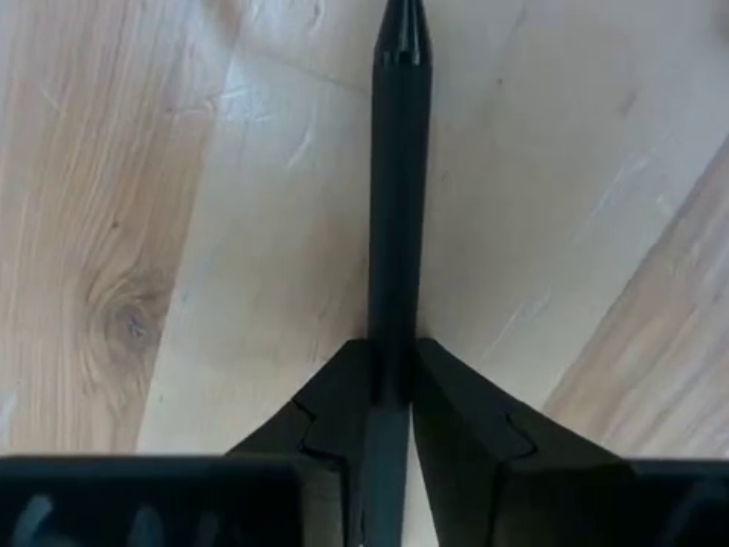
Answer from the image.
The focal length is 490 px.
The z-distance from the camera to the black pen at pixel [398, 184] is 8cm.
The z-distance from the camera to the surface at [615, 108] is 7cm.
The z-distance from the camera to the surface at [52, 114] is 8cm.
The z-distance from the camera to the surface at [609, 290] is 9cm.
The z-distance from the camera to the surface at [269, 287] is 9cm.
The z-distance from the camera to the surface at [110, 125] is 8cm.
